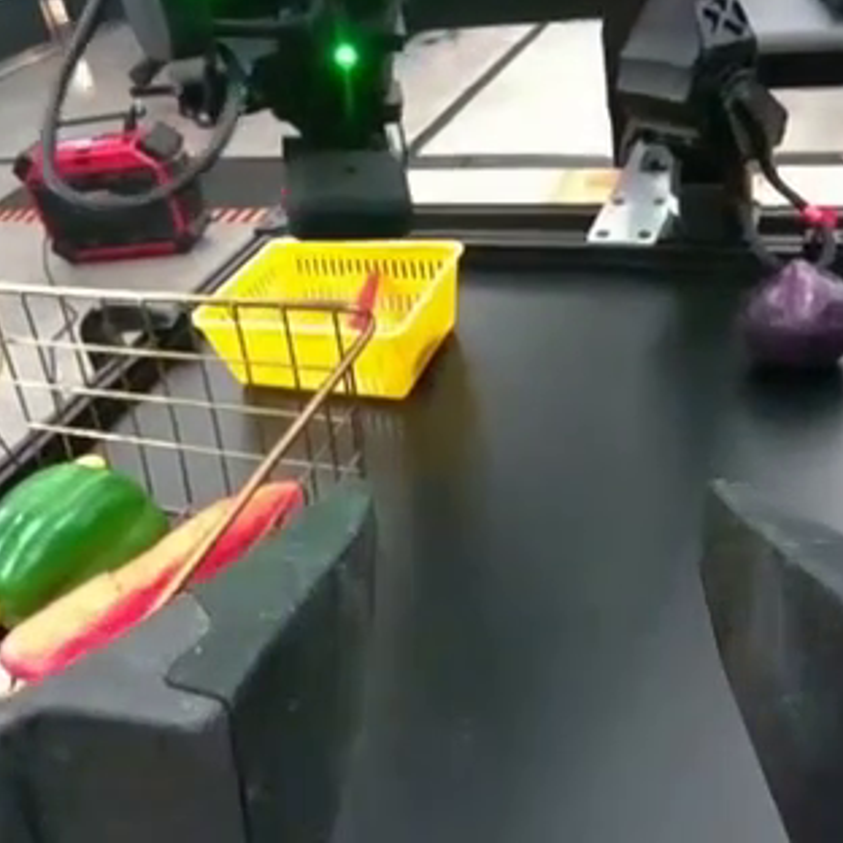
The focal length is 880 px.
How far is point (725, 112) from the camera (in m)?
0.551
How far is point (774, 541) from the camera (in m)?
0.085
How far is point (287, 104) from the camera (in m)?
0.415
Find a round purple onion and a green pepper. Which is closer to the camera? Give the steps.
Round purple onion: at (806, 317), depth: about 47.4 cm
Green pepper: at (79, 520), depth: about 39.2 cm
Depths: 39.2 < 47.4
Closer: green pepper
